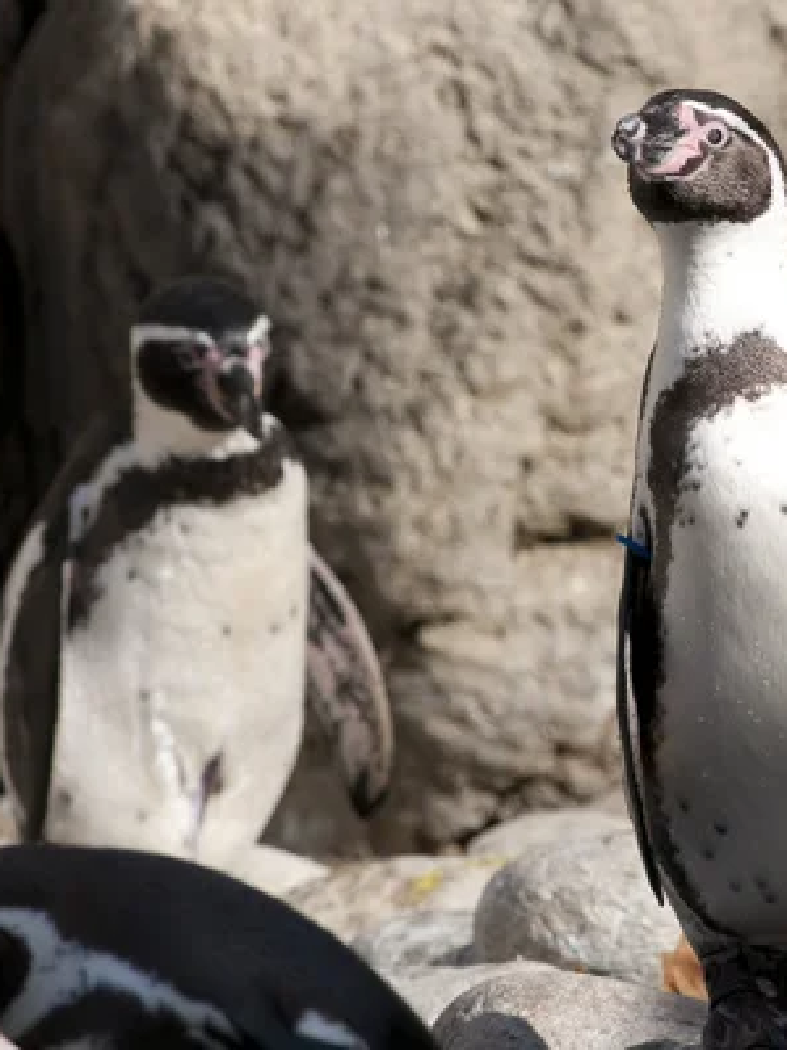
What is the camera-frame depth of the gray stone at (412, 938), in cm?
878.1
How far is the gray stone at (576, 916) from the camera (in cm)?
773.8
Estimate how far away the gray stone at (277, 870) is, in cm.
1064.1
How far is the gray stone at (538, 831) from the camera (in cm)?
1177.3
